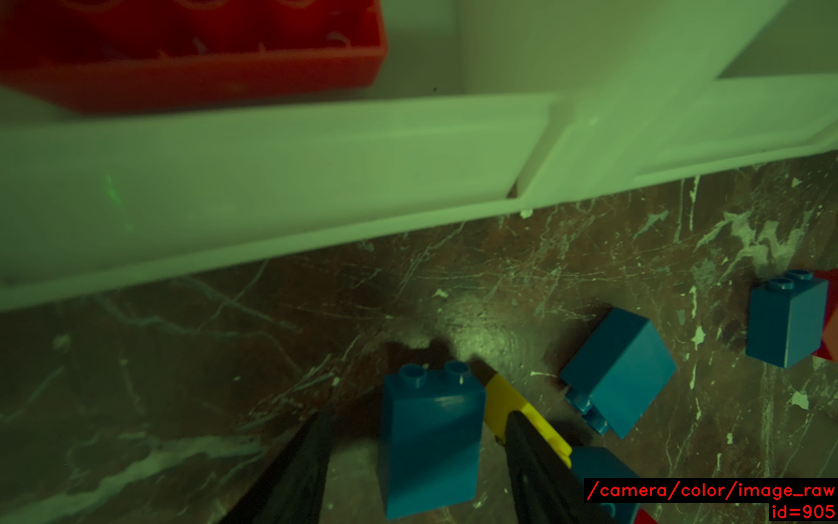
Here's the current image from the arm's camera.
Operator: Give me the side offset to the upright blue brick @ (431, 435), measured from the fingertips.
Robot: Right by 5 mm
